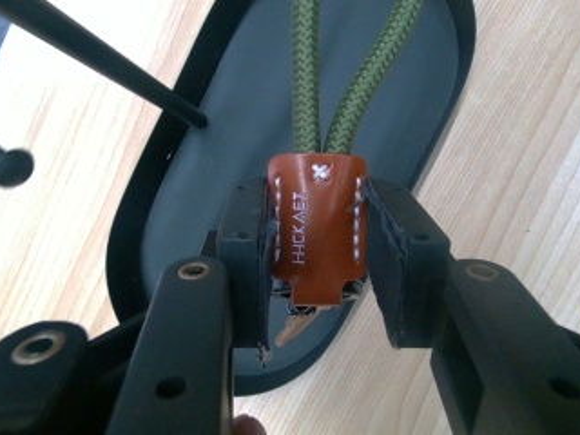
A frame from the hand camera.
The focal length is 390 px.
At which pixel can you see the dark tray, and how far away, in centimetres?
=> <180, 182>, 27.1 centimeters
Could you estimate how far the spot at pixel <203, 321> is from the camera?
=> 6.3 centimeters
